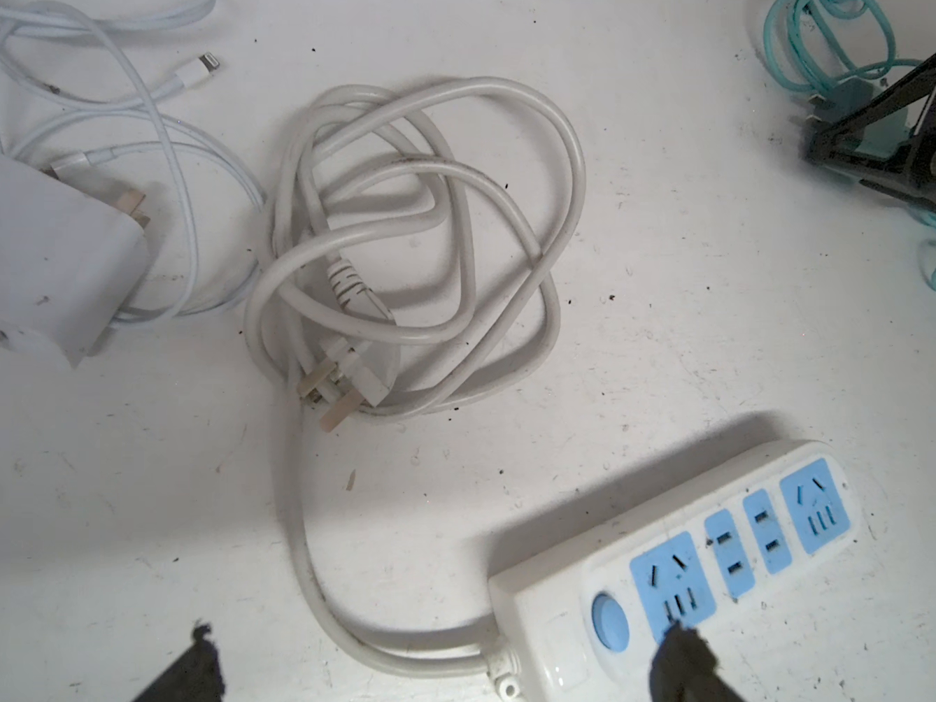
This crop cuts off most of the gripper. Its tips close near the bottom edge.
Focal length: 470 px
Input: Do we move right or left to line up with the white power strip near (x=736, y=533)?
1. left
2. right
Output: 2
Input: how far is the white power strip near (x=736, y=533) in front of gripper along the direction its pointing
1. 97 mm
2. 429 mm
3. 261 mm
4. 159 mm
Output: 1
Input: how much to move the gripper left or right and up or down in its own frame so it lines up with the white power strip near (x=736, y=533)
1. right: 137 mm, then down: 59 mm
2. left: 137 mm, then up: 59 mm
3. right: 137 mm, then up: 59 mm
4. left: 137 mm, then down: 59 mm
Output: 1
